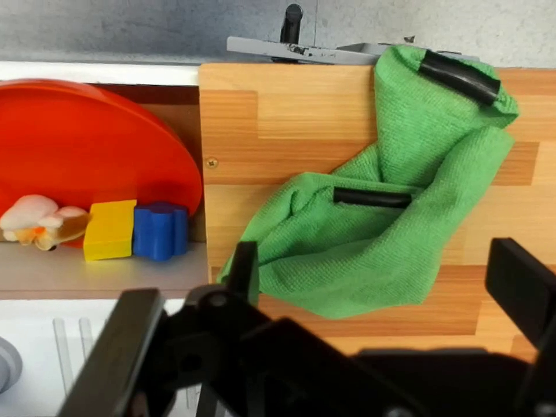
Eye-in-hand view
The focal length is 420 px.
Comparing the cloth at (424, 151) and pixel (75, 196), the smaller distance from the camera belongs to the cloth at (424, 151).
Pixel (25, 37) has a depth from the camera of 867 millimeters.
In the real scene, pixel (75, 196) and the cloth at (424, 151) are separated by 291 millimeters, point to point.
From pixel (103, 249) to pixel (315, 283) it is 200 millimeters.
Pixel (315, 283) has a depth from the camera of 259 millimeters.
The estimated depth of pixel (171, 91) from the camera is 328 millimeters.
